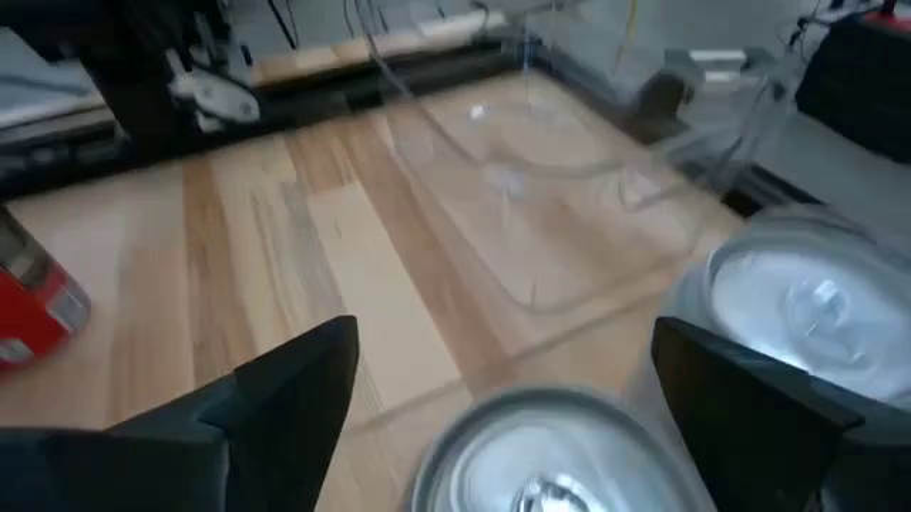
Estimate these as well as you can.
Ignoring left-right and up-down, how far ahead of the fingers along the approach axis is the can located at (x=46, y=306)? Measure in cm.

12.9 cm

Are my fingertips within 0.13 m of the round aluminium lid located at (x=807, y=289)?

yes

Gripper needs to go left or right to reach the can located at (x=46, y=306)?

left

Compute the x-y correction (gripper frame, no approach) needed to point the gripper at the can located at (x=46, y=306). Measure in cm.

left 23.8 cm / down 5.6 cm

